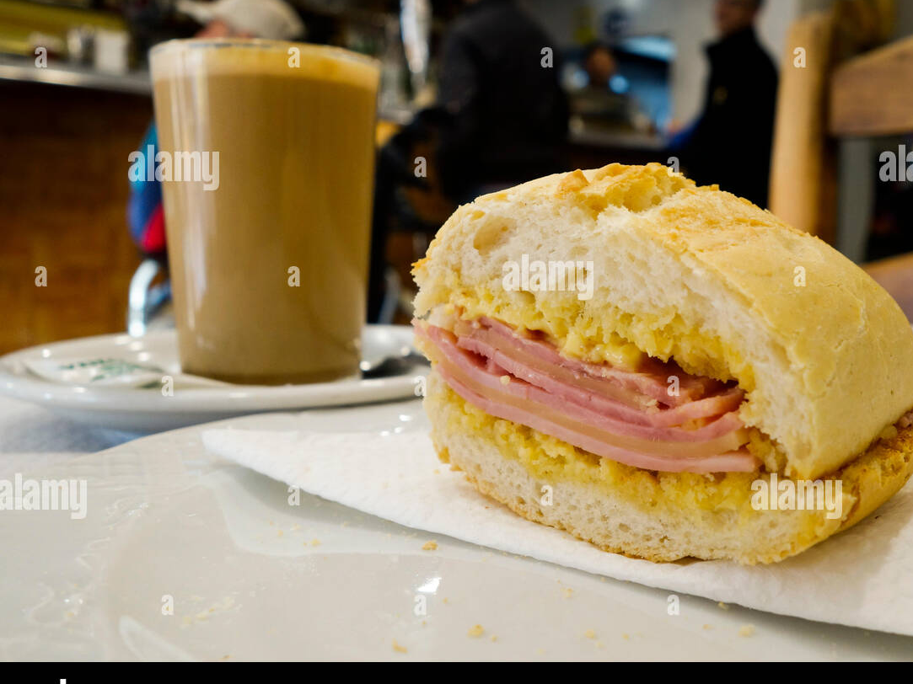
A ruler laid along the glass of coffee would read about 9 centimeters.
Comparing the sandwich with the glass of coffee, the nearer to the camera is the sandwich.
